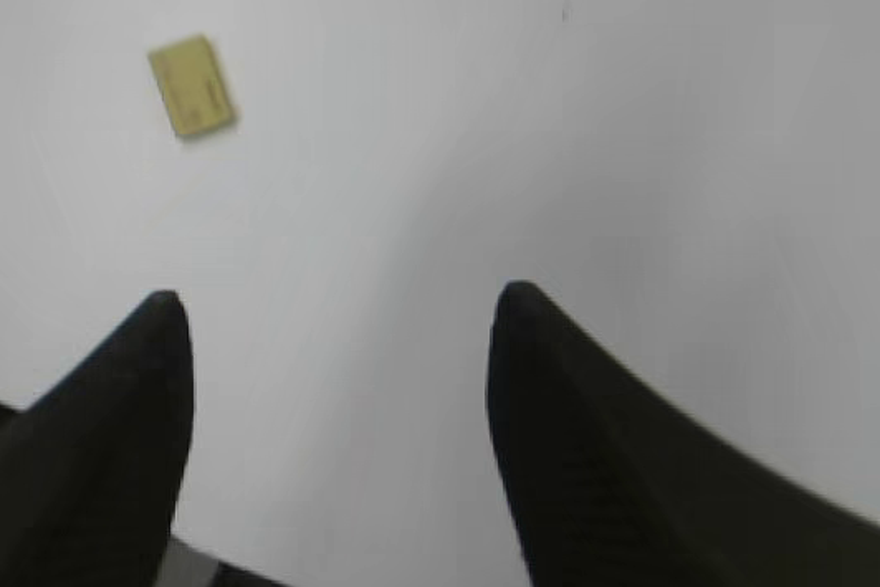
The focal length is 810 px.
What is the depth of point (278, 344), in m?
0.295
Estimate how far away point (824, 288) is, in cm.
30.0
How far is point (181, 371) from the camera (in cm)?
11.1
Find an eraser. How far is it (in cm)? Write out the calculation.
Pixel: (194, 86)
Endpoints: (162, 98), (224, 78)
Span in pixels = √((224 − 162)² + (98 − 78)²) = 65 px
Real span ≈ 2.3 cm
Distance from the camera = focal length × real span ÷ span in pixels = 810 × 2.3 ÷ 65 = 28.7 cm
